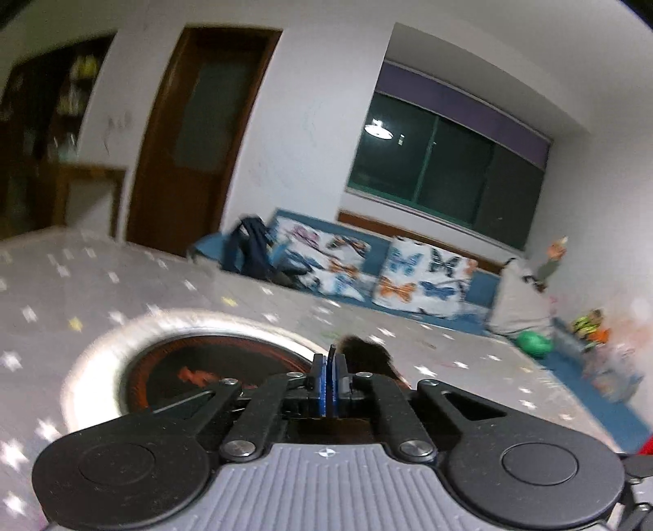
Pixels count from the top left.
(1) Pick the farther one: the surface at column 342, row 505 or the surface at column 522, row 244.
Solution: surface at column 522, row 244
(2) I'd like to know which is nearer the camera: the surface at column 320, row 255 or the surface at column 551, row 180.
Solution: surface at column 320, row 255
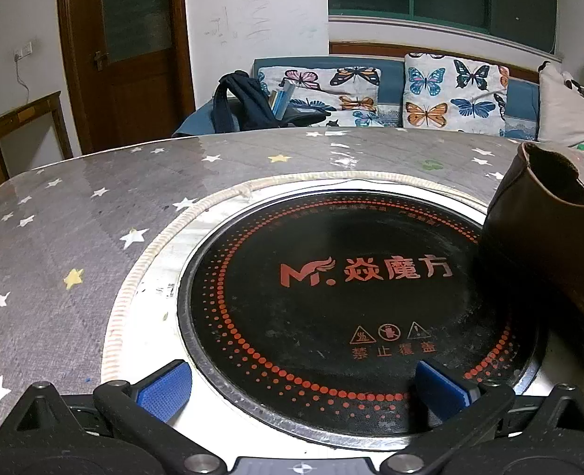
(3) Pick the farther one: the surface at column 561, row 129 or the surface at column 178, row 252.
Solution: surface at column 561, row 129
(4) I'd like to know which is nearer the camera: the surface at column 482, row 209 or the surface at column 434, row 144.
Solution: surface at column 482, row 209
